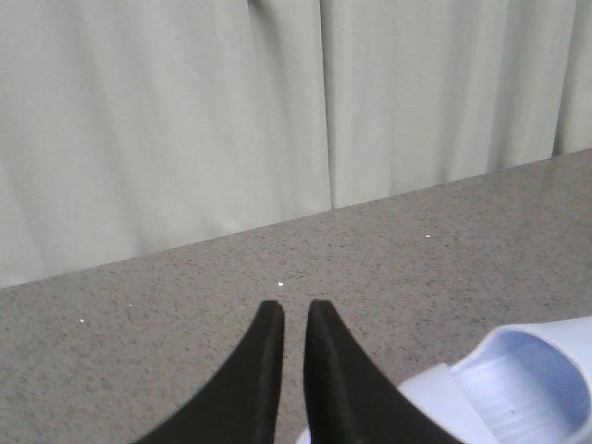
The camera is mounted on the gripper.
Give the depth of the slipper at pixel (526, 378) relative to the camera.
(A) 21.5 centimetres
(B) 32.1 centimetres
(C) 48.0 centimetres
B

please estimate depth for the spot at (52, 355)
(A) 42.0 centimetres
(B) 20.0 centimetres
A

Is distance camera to the spot at (141, 17) smaller than 90 centimetres?
(A) Yes
(B) No
A

How far away does the spot at (469, 215) sit from the point where this was shot?
(A) 60.4 centimetres
(B) 115.9 centimetres
A

Tell me the distance from the camera to the spot at (285, 387).
(A) 19.3 centimetres
(B) 38.2 centimetres
B

